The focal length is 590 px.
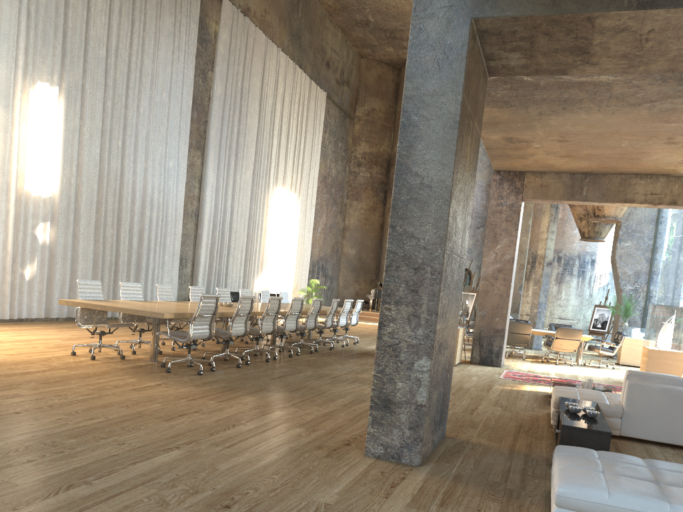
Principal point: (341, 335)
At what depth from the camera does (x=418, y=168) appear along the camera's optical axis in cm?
432

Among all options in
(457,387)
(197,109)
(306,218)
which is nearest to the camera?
(457,387)

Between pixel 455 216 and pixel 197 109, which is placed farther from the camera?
pixel 197 109

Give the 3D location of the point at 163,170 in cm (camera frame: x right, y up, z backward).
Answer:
(-432, 401, -1424)

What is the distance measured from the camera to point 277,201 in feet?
65.9

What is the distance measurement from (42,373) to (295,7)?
1778 cm

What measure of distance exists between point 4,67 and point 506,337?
10.4 metres

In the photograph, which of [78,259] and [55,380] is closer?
[55,380]

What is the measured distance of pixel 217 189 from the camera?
16.5 m

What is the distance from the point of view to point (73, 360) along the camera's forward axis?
24.6 feet

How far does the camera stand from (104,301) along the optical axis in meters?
7.87

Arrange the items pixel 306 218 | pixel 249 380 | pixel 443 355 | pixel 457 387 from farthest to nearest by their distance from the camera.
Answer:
pixel 306 218 > pixel 457 387 > pixel 249 380 > pixel 443 355

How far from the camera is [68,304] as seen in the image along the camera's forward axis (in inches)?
291

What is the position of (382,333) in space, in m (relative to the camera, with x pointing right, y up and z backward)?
(0.31, 0.02, -4.47)

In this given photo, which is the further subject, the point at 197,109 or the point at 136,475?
the point at 197,109

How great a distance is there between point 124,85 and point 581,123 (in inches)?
374

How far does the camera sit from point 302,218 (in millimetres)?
22202

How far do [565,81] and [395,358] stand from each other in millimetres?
4334

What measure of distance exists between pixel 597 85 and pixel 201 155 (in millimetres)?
11587

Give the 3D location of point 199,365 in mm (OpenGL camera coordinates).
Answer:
(-1792, -375, -7374)

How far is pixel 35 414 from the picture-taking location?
4.78 meters

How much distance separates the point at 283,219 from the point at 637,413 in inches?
641

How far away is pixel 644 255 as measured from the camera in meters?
16.5
